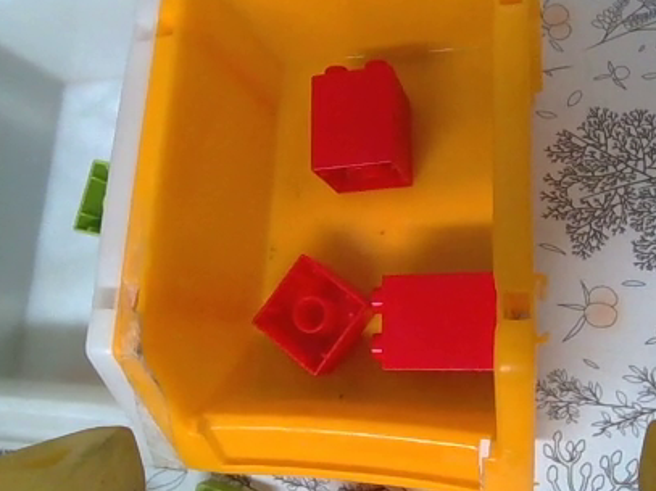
Question: Point (x=466, y=340) vs the orange bin at (x=516, y=148), which is nearer the lens?
Answer: The orange bin at (x=516, y=148).

Question: Tell me the distance from the viewpoint to point (x=456, y=13).
Answer: ~22.2 cm.

Question: Camera-to-point (x=165, y=65) range?
Answer: ~20.6 cm.

